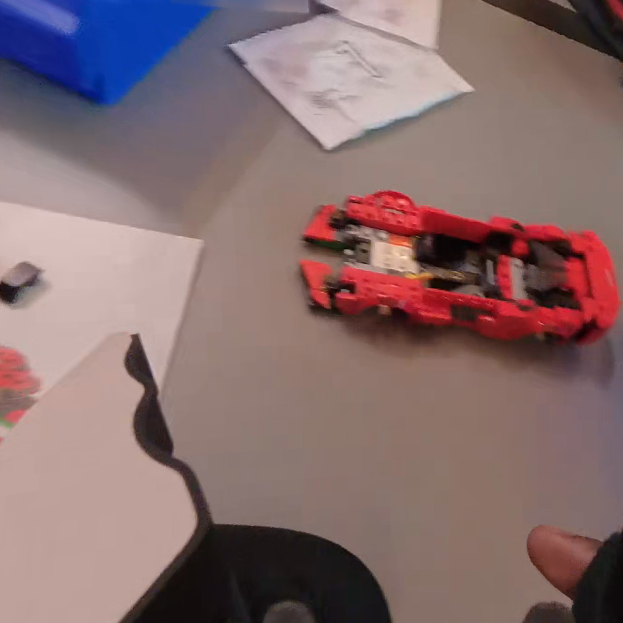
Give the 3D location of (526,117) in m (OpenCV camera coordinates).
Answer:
(0.162, -0.145, 0.362)

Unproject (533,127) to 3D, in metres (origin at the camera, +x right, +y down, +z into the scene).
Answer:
(0.165, -0.137, 0.359)

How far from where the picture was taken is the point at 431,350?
259 millimetres

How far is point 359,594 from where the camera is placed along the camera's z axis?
186mm

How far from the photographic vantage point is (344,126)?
0.32 metres

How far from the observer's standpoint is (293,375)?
0.24 meters

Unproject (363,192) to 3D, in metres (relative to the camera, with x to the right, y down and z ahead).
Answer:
(0.034, -0.070, 0.304)

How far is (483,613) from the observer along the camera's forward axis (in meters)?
0.20

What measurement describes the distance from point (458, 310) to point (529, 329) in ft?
0.13

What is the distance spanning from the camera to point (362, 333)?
0.26m

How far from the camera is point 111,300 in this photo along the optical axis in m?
0.25

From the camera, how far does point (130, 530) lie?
2.96 inches

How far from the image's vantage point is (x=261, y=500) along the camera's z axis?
0.22 metres
